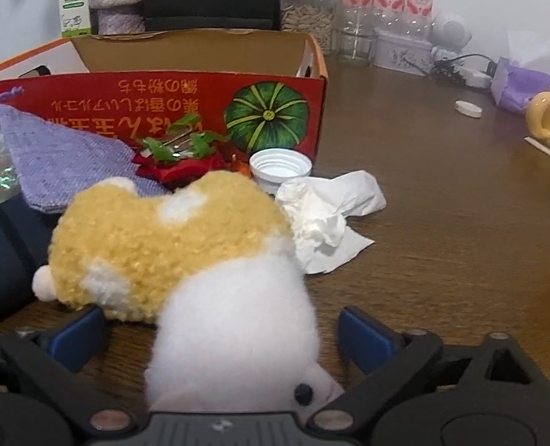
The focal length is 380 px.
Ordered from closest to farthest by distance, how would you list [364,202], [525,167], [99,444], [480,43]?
[99,444]
[364,202]
[525,167]
[480,43]

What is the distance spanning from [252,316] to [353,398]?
0.169ft

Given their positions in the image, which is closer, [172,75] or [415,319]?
[415,319]

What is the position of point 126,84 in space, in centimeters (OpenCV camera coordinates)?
(-10.4, -10.0, 24.5)

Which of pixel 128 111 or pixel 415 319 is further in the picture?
pixel 128 111

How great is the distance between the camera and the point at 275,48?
43.3 cm

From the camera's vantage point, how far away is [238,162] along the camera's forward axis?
0.263 meters

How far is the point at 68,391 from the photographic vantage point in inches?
2.31

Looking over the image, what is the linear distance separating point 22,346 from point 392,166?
0.293 meters

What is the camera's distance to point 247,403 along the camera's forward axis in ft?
0.306

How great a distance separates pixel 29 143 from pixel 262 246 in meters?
0.150

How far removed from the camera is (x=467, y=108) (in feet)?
1.499

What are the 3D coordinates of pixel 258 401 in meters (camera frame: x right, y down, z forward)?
(-0.003, 0.048, 0.095)

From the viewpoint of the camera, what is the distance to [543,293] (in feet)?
0.640

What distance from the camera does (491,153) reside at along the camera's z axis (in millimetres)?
359

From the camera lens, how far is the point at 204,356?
103 millimetres

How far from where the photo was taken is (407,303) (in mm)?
185

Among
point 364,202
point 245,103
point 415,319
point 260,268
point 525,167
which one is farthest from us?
point 525,167

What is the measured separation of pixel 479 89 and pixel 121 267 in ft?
2.303

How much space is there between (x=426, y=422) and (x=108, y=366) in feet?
0.432

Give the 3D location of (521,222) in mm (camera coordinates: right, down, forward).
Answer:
(196, 0, 256)

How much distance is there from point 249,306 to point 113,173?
13.1 cm

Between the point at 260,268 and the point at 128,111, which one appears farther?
the point at 128,111
